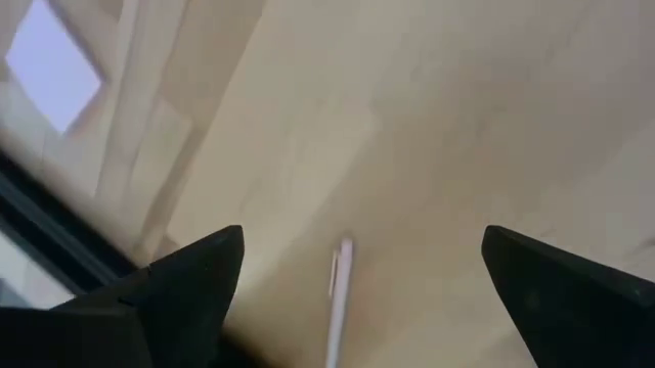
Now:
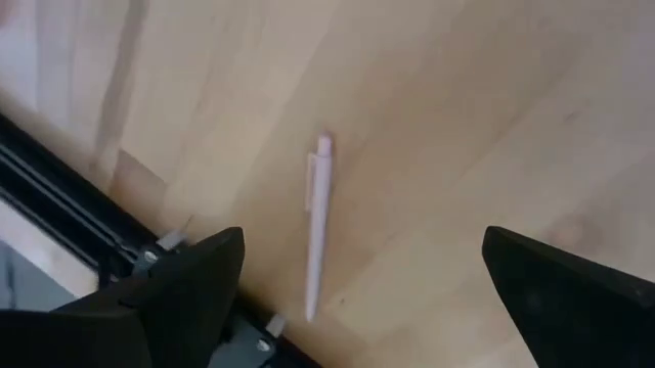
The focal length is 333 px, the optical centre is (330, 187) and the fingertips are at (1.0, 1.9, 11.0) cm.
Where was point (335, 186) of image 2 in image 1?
[354, 279]
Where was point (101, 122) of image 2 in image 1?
[151, 212]
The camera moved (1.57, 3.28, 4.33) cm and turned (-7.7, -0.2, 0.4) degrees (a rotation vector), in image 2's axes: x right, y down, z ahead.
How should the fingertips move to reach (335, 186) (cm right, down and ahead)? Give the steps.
Same point in image 1: (354, 279)
Lens distortion: small
With the camera's turn undone = (354, 279) rotated by (7.7, 0.2, -0.4) degrees = (355, 232)
Shift in y = 232 - 186 = 46 px
Pixels from centre = 232 - 187 = 45 px
Depth = (focal length * move down - pixels from centre * move ahead) / shift = (333 * 3.28 - 45 * 4.33) / 46 = (1092.24 - 194.85) / 46 = 897.39 / 46 = 19.5 cm
Right of the camera = (x - centre x) * depth / focal length = (335 - 330) * 19.5 / 333 = 0.3 cm
Down from the camera = (y - centre y) * depth / focal length = (186 - 187) * 19.5 / 333 = -0.1 cm
From the fingertips = (right, down, depth) - fingertips = (0.3, -0.1, 19.5) - (1.0, 1.9, 11.0) = (-0.7, -2.0, 8.5) cm
Between the fingers? no
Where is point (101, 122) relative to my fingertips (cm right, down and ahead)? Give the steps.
Same point in image 1: (151, 212)
Lens distortion: small
With the camera's turn undone = (151, 212) rotated by (7.7, 0.2, -0.4) degrees = (153, 168)
Shift in x = 153 - 101 = 52 px
Pixels from centre = 153 - 330 = -177 px
Depth = (focal length * move right - pixels from centre * move ahead) / shift = (333 * 1.57 - (-177) * 4.33) / 52 = (522.81 - (-766.41)) / 52 = 1289.22 / 52 = 24.8 cm
Right of the camera ≈ -17.3 cm
Down from the camera ≈ -4.9 cm
From the fingertips = (right, down, depth) - fingertips = (-17.3, -4.9, 24.8) - (1.0, 1.9, 11.0) = (-18.3, -6.8, 13.8) cm
Between the fingers? no
